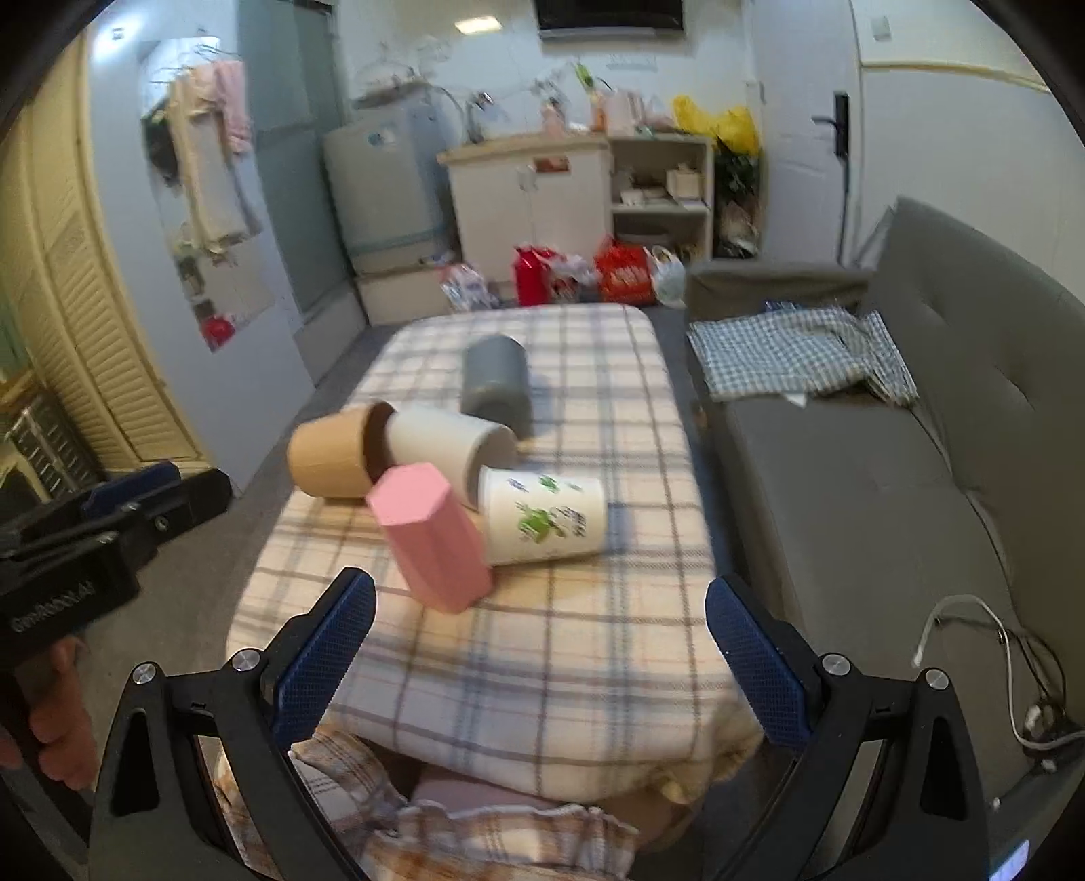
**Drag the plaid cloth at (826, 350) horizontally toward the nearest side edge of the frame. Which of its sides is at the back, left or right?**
Left

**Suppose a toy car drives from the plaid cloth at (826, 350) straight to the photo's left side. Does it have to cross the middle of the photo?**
Yes

